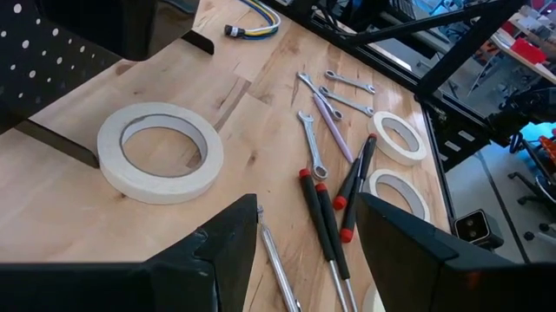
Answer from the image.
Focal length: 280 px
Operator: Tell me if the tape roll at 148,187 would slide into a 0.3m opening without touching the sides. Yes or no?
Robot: Yes.
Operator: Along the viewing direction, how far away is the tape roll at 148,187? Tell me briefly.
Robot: Around 0.239m.
